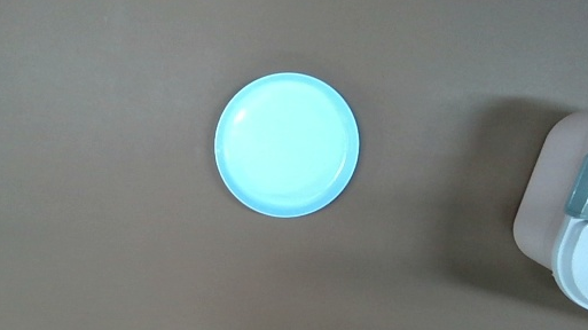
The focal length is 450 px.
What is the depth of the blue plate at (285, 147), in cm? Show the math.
Real span ≈ 18.7 cm
Edges: (214, 145), (359, 145)
Apparent span = 359 - 214 = 145 px
Depth = focal length × real span / apparent span = 450 × 18.7 / 145 = 58.0 cm
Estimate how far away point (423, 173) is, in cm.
58.5
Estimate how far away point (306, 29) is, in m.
0.566
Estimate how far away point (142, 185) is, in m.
0.616
